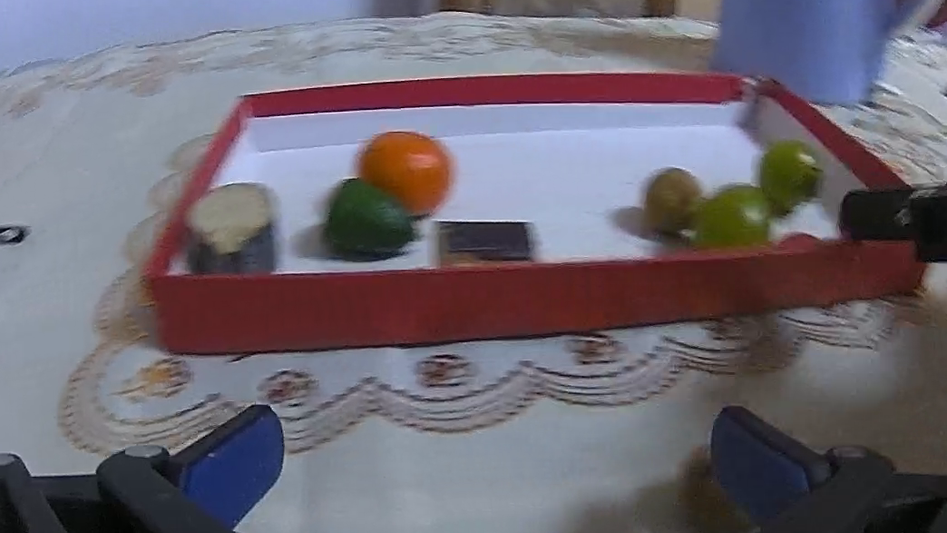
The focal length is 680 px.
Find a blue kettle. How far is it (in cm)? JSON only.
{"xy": [812, 4], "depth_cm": 45.2}
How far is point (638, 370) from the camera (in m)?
0.218
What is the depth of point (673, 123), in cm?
39.3
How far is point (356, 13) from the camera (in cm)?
94.0
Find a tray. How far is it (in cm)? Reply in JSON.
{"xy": [560, 155], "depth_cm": 35.8}
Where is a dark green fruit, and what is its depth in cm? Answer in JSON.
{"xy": [368, 225], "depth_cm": 25.8}
